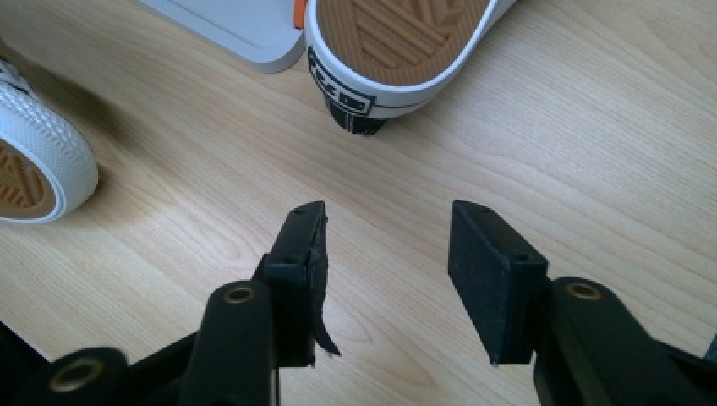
Between the point at (293, 288) and the point at (381, 366), the greater distance from the camera belongs to the point at (381, 366).
Ranking the point at (274, 274) and the point at (259, 192) by depth, the farther comes out as the point at (259, 192).
The point at (274, 274) and the point at (281, 266) are 2 mm apart.
The depth of the point at (355, 351) is 200 mm.
From the viewpoint of this photo, the point at (51, 224) is 233 mm away.
The z-distance from the camera to the point at (281, 266) is 73 mm.
As the crow flies, the point at (51, 224) to the point at (293, 288) is 242 mm.
The distance of the point at (355, 351) from the point at (259, 192) is about 106 mm.
